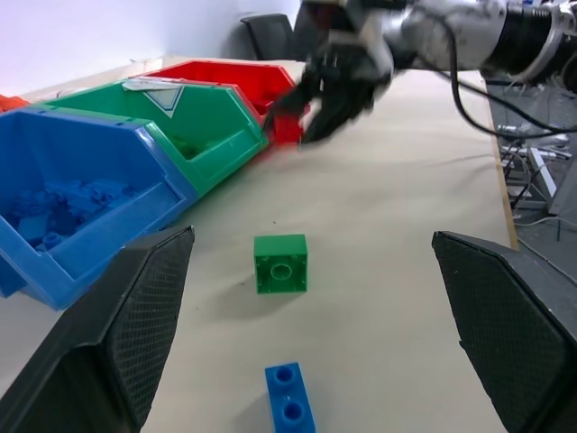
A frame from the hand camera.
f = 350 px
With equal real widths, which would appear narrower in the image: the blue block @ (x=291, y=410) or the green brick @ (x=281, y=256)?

The green brick

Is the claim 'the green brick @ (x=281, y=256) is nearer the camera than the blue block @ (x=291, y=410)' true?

No

